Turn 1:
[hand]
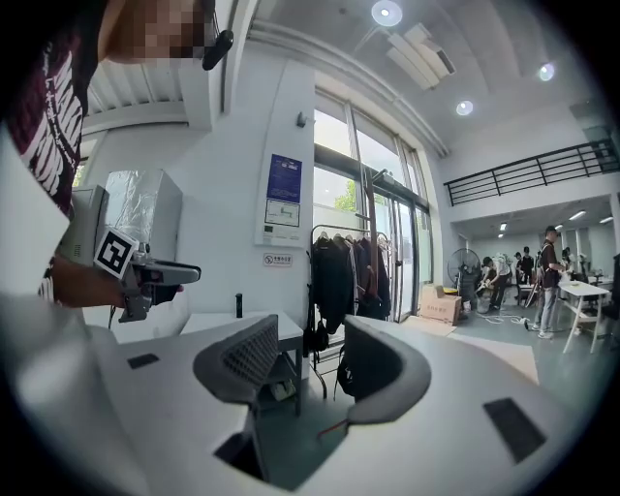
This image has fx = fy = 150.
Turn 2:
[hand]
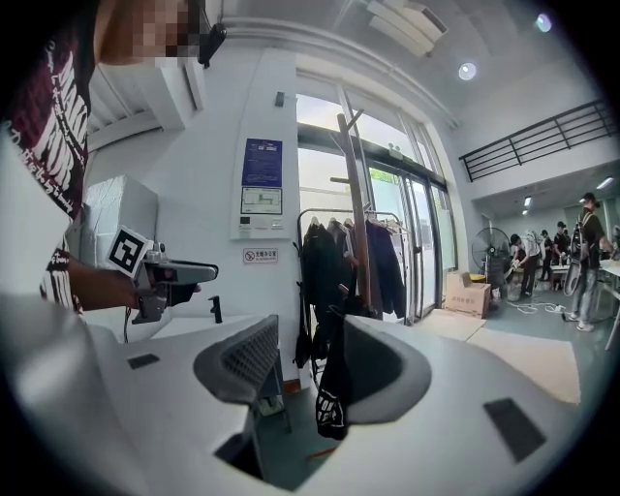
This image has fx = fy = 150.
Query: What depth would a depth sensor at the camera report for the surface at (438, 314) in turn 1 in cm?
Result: 207
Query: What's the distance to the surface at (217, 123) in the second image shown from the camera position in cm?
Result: 93
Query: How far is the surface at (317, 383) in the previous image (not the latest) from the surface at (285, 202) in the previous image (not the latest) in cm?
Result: 176
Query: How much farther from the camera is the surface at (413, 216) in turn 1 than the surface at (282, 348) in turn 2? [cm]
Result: 174
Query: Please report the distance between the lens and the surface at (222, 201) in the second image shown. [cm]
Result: 93
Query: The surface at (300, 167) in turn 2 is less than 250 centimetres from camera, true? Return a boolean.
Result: True
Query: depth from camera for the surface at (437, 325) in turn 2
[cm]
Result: 159
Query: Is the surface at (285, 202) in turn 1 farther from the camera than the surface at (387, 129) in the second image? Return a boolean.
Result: False
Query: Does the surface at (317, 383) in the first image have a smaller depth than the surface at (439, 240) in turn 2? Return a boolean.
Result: True
